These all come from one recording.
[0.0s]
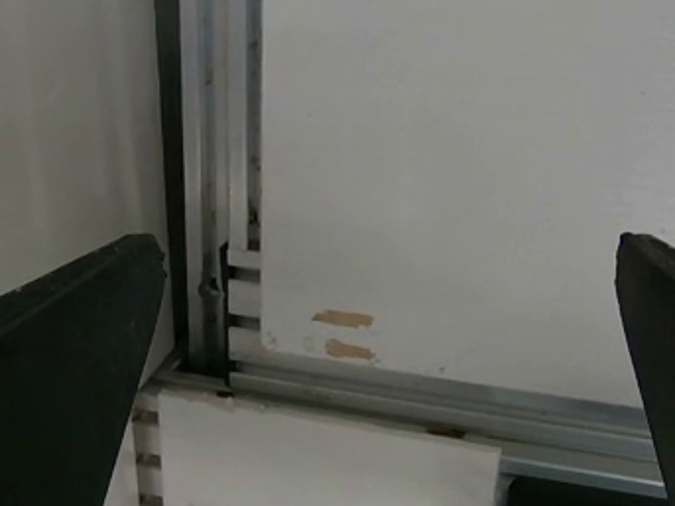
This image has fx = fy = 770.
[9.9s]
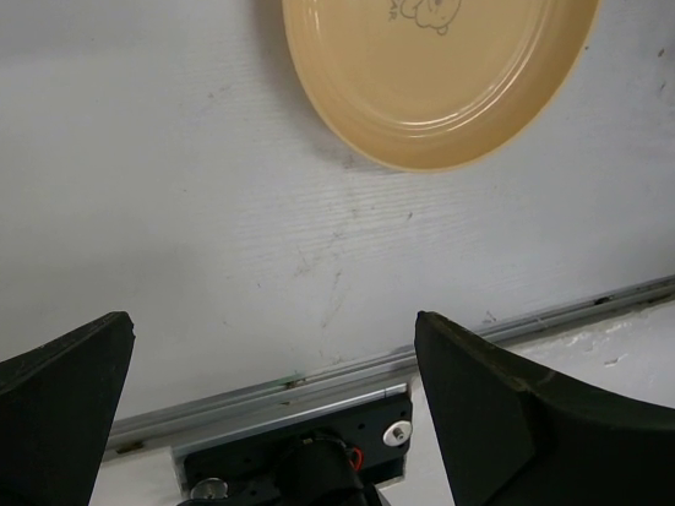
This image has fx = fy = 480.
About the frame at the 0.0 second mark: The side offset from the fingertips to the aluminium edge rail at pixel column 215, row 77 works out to 9.5 centimeters left.
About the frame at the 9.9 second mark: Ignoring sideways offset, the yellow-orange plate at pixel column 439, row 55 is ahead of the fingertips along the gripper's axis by 20.0 centimeters.
